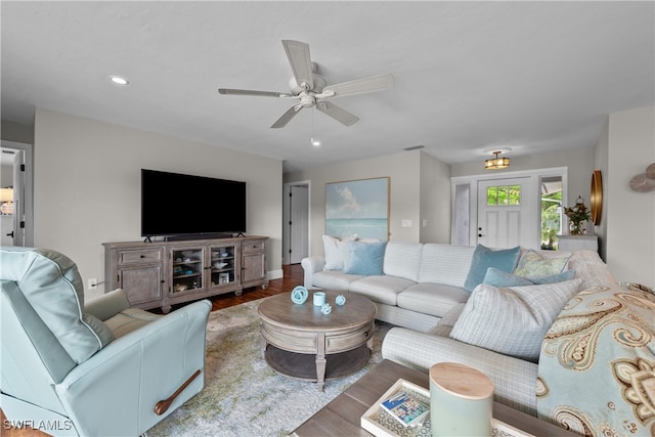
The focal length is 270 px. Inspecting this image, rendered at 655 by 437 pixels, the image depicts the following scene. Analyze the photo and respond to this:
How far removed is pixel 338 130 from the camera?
11.5 feet

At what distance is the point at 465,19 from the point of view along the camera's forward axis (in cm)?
153

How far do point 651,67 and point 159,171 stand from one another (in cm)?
491

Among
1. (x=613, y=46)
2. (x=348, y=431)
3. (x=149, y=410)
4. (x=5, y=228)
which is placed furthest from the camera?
(x=5, y=228)

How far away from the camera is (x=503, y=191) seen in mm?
5168

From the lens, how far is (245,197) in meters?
4.38

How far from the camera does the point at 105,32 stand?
1634 mm

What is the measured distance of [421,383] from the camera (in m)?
0.96

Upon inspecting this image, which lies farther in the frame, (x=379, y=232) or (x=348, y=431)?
(x=379, y=232)

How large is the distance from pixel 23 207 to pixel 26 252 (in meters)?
3.36

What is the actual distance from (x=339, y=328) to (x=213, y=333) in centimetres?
151

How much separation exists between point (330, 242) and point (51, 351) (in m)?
2.78

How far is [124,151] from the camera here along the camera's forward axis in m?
3.35

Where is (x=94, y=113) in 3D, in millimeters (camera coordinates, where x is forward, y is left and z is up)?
(2918, 2562, 1160)

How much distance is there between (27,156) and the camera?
3.29 m

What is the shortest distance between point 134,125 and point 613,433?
14.6 ft

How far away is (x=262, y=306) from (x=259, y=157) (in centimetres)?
333

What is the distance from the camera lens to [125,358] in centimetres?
121

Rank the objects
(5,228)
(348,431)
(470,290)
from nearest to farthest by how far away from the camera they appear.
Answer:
(348,431)
(470,290)
(5,228)

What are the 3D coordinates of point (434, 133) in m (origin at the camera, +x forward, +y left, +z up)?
(3.63, -1.46, 1.16)

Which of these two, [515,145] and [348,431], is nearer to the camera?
[348,431]

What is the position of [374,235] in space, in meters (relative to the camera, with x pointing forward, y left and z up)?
(5.23, -0.92, -0.34)

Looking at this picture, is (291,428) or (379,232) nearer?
(291,428)
